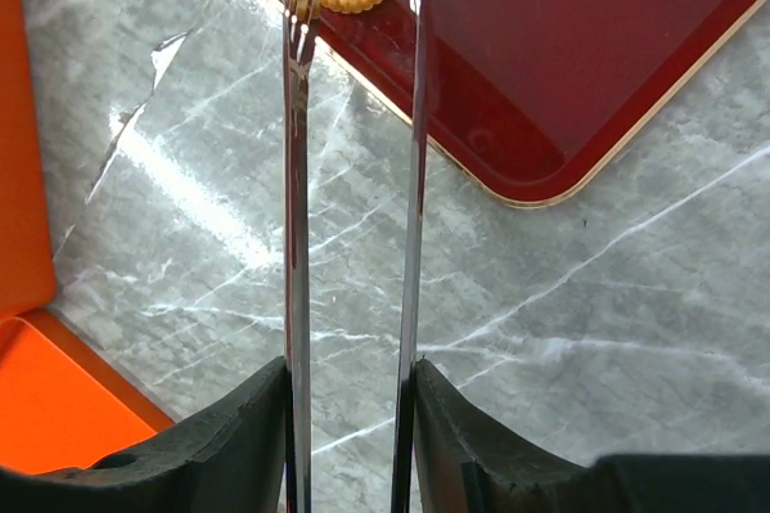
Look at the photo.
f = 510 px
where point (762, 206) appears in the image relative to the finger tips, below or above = Above
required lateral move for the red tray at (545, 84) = Right
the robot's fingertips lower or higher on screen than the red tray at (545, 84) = Lower
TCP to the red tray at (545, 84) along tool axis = 13 cm
